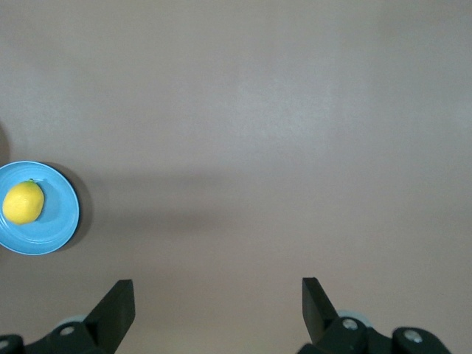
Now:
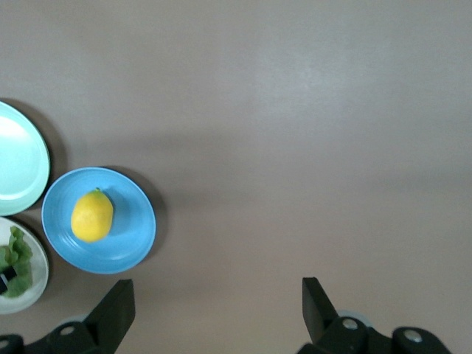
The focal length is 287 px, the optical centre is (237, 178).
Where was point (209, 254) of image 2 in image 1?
[126, 243]
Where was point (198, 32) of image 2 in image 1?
[125, 60]
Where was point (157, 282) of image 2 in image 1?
[79, 267]
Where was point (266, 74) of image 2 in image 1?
[178, 96]
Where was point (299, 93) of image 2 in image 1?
[204, 112]
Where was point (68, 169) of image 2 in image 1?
[9, 161]
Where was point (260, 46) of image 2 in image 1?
[173, 74]
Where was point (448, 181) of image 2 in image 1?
[328, 191]
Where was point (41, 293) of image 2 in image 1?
out of view
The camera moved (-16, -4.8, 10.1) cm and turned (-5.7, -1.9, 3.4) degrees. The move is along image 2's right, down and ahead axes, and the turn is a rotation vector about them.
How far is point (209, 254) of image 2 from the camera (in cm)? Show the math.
Match in image 1: (126, 243)
Lens distortion: small
With the camera's turn undone = (126, 243) rotated by (5.7, 1.9, -3.4) degrees = (142, 219)
Parallax in x = 142 − 209 = -67 px
Pixels from centre = 142 − 237 = -95 px
Depth = (focal length × move right − pixels from centre × move ahead) ÷ parallax = (287 × (-16) − (-95) × 10.1) ÷ (-67) = (-4592 − (-959.5)) ÷ (-67) = -3632.5 ÷ (-67) = 54.2 cm
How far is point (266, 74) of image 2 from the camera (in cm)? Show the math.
Match in image 1: (178, 96)
Lens distortion: small
With the camera's turn undone = (178, 96) rotated by (5.7, 1.9, -3.4) degrees = (180, 68)
Parallax in x = 180 − 266 = -86 px
Pixels from centre = 180 − 237 = -57 px
Depth = (focal length × move right − pixels from centre × move ahead) ÷ parallax = (287 × (-16) − (-57) × 10.1) ÷ (-86) = (-4592 − (-575.7)) ÷ (-86) = -4016.3 ÷ (-86) = 46.7 cm
